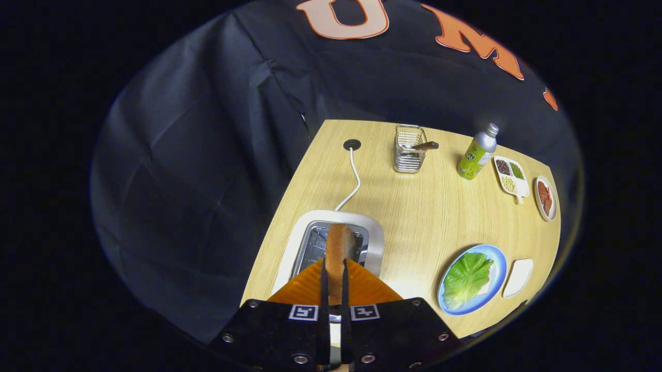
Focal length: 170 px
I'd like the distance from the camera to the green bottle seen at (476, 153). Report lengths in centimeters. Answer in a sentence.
The camera is 29.0cm from the green bottle seen at (476, 153).

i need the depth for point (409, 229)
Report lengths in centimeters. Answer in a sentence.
It's 35.2cm away.

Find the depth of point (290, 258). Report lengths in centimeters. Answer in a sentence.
That's 21.8cm.

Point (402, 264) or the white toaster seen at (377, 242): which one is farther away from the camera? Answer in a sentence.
It would be point (402, 264).

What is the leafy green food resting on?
The leafy green food is on a blue and white plate.

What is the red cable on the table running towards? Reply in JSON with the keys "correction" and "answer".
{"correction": "The cable is white, not red.", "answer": "It runs between a round black hole in the table and the white appliance."}

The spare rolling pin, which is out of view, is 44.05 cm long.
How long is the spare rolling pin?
44.05 cm long

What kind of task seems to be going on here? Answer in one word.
Cooking

